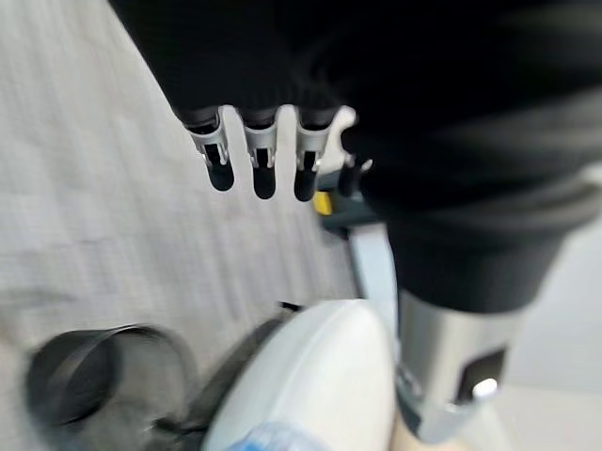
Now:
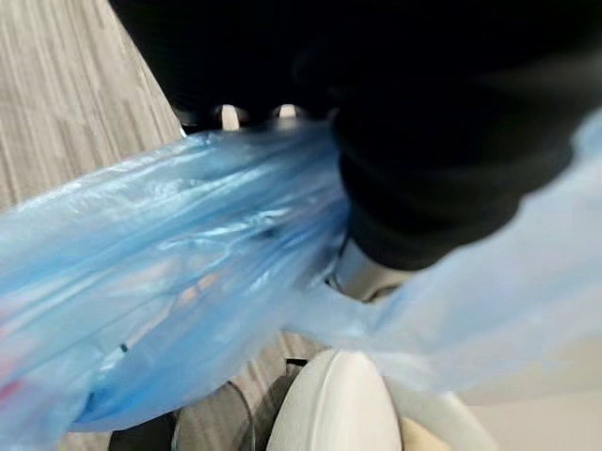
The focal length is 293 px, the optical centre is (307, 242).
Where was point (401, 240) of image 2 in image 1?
on the gripper
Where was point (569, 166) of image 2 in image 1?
out of view
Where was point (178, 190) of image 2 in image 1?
out of view
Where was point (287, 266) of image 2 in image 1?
out of view
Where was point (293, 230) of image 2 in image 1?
out of view
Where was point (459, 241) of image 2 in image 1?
on the gripper
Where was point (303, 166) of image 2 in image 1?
out of view
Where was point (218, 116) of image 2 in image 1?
on the gripper
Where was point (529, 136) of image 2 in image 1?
on the gripper
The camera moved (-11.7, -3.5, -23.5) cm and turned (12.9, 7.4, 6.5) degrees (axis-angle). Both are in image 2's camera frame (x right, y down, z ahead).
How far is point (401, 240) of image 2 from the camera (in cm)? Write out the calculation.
In image 1: it moves with the camera, so can't triangulate
Estimated depth ≈ 5.9 cm
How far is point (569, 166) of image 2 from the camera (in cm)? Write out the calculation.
In image 1: out of view, so can't triangulate
Estimated depth ≈ 4.7 cm
